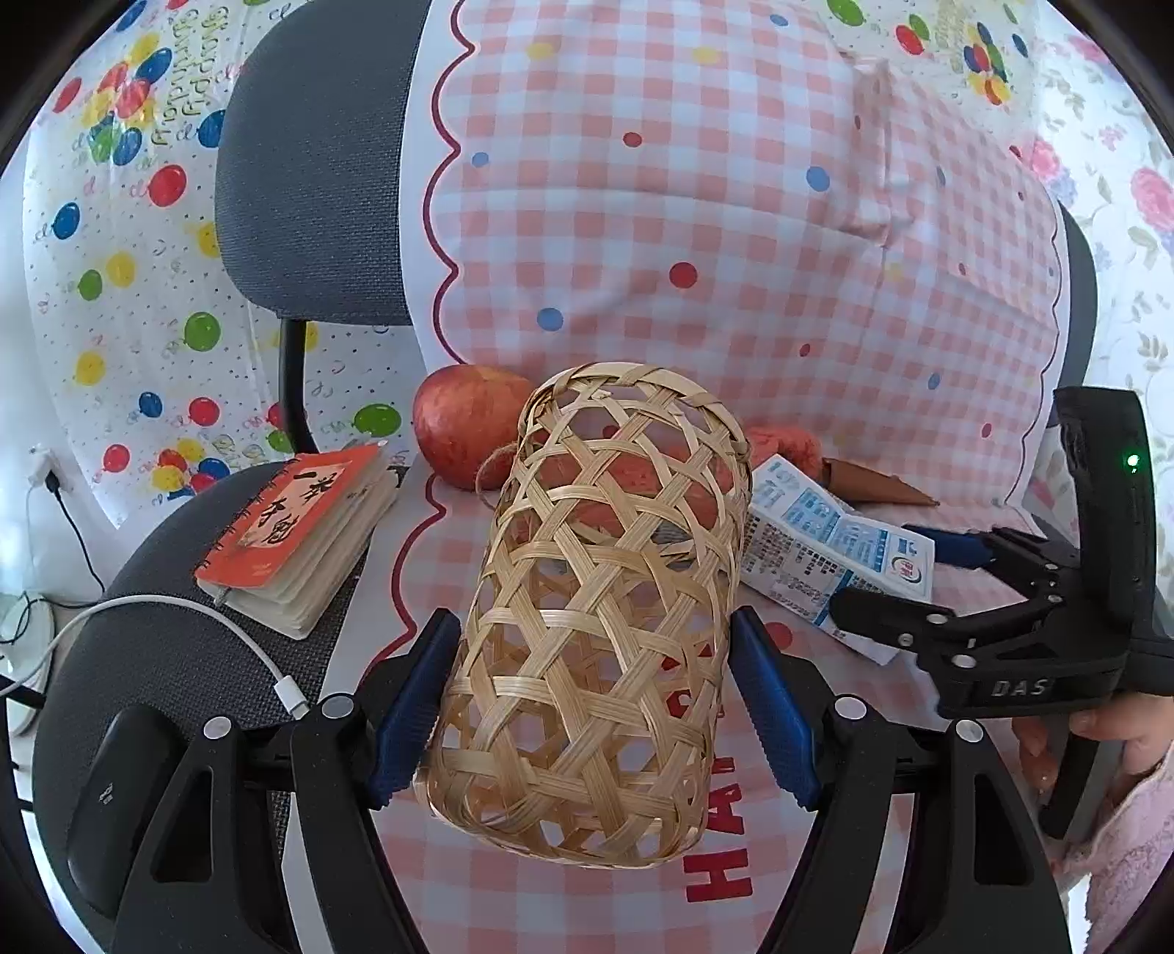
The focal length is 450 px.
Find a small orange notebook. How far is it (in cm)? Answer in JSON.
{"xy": [293, 536], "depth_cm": 16.9}
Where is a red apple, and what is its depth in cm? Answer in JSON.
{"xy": [469, 425], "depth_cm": 22.4}
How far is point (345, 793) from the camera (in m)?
0.049
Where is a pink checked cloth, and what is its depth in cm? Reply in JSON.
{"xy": [734, 220], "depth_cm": 19.6}
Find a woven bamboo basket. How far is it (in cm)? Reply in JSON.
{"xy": [594, 609], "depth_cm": 8.6}
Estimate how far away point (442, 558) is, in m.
0.209
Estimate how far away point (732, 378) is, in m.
0.258
